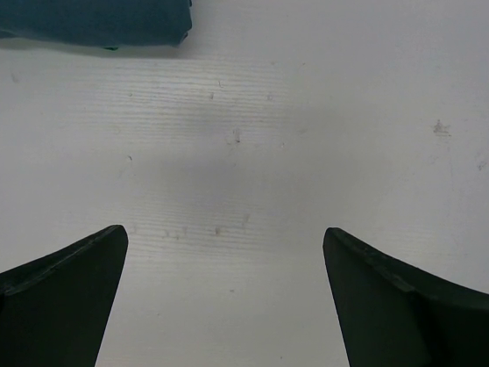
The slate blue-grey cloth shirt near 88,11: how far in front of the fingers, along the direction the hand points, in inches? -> 5.6in.
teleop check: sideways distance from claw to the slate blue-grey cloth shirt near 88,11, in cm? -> 8.9cm to the left.
